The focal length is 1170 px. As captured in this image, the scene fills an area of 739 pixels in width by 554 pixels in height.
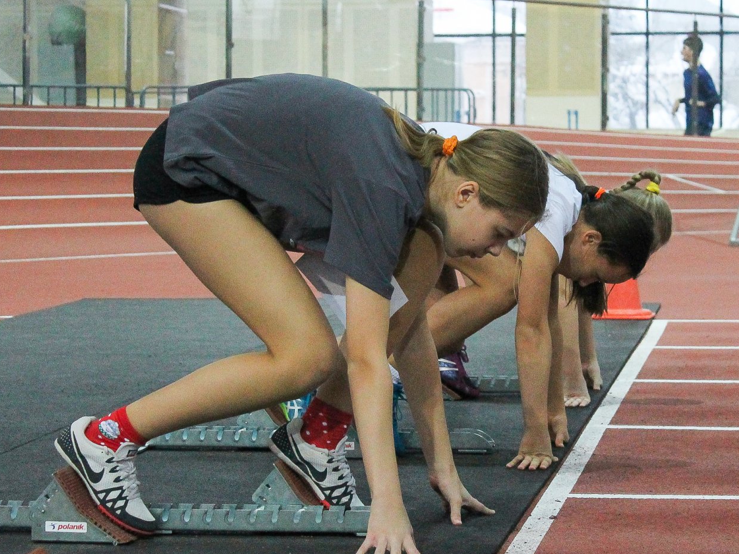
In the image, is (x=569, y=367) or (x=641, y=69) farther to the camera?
(x=641, y=69)

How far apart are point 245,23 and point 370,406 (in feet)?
36.9

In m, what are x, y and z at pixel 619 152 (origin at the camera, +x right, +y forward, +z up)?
(3.16, 14.87, 1.57)

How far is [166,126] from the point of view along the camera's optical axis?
247cm

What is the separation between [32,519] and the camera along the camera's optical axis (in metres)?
2.50

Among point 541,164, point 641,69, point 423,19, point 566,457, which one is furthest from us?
point 641,69

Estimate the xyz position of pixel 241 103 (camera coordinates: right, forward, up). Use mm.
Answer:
(-264, 2409, 357)

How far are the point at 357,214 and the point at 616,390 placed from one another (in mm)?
2351

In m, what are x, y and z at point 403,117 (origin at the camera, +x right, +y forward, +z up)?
(0.07, 2.38, 0.32)

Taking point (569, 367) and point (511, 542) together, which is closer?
point (511, 542)

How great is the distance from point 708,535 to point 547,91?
12.3 meters

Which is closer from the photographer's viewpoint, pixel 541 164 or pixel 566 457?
pixel 541 164

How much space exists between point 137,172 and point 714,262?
7.54m

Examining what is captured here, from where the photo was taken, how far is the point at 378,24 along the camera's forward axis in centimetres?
1341

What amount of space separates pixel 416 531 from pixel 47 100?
11339 millimetres

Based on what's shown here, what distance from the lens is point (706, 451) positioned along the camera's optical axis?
3.37 m

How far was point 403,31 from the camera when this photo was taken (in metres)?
13.6

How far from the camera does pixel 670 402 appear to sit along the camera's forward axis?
13.4 ft

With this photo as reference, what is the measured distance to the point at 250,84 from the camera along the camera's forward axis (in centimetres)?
247

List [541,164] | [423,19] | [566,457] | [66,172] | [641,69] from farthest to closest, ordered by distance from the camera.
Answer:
[641,69] > [423,19] > [66,172] > [566,457] > [541,164]

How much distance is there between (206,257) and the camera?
2405 mm

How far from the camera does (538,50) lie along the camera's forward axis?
47.8 feet

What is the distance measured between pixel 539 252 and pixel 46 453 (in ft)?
4.79
